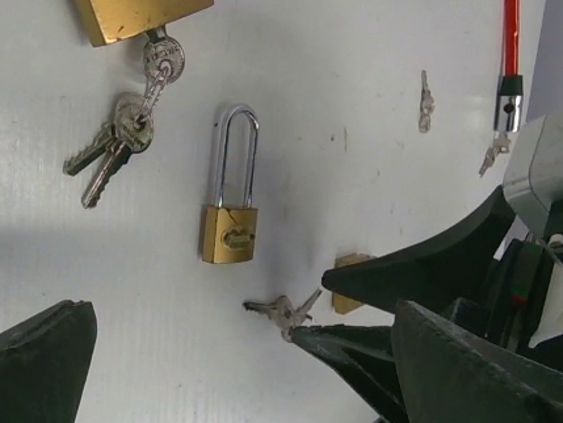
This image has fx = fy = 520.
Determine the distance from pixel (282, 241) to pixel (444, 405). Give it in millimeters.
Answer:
188 millimeters
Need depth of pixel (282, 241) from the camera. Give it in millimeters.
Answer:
292 millimeters
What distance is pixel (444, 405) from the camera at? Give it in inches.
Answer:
4.3 inches
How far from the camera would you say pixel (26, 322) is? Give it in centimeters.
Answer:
11.4 centimeters
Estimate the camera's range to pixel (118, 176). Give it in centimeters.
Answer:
19.5 centimeters
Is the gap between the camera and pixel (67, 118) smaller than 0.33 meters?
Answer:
yes
